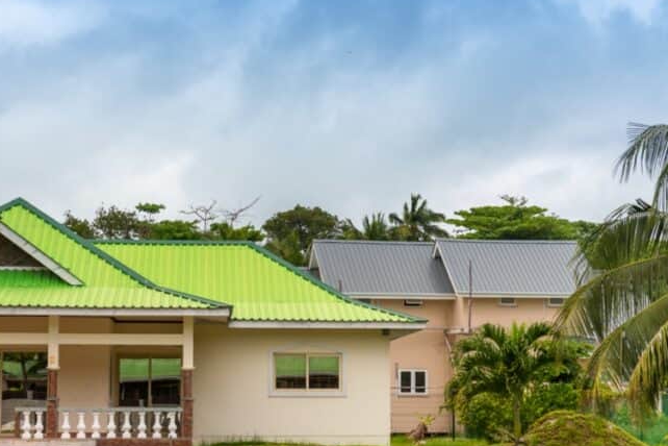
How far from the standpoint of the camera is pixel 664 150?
20098 mm

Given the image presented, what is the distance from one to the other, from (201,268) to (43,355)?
457 centimetres

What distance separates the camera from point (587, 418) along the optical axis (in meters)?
24.5

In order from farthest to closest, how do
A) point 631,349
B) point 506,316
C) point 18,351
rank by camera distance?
point 506,316 > point 18,351 > point 631,349

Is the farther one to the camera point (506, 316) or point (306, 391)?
point (506, 316)

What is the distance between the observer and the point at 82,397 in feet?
80.1

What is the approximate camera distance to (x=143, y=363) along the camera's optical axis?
25.5 meters

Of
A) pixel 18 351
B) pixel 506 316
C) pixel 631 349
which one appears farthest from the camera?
pixel 506 316

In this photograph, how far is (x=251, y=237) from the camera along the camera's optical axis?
53976 millimetres

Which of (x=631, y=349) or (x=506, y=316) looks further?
(x=506, y=316)

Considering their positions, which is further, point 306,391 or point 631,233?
point 306,391

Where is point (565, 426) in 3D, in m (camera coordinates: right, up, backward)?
(4.66, -4.11, -24.33)

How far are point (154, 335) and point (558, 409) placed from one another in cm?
1473

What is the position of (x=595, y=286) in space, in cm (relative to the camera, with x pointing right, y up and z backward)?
(434, -105, -2017)

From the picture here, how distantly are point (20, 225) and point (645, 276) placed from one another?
13099 millimetres

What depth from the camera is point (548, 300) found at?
43931 millimetres

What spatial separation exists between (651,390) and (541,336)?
2.91 metres

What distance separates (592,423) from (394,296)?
19.2 m

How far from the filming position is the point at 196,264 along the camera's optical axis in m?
27.6

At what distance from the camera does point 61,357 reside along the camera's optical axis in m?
24.5

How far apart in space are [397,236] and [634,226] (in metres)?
43.4

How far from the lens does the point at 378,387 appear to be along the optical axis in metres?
25.2

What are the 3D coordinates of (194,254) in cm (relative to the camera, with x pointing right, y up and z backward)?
(-329, -74, -2797)
